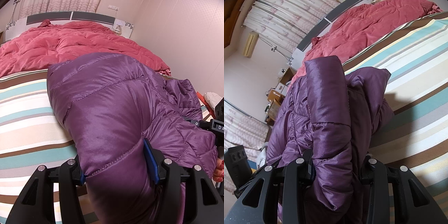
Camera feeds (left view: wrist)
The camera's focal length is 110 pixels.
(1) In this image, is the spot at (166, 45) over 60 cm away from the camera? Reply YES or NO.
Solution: YES
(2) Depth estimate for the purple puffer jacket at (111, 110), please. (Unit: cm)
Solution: Estimated at 10.0 cm.
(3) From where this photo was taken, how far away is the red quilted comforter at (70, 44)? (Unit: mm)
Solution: It's about 540 mm away.
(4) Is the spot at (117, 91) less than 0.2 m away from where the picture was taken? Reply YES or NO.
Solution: YES
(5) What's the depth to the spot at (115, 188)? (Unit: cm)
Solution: Depth: 6.7 cm.
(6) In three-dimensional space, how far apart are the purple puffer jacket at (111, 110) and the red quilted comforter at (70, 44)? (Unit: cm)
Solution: My estimate is 66.7 cm.
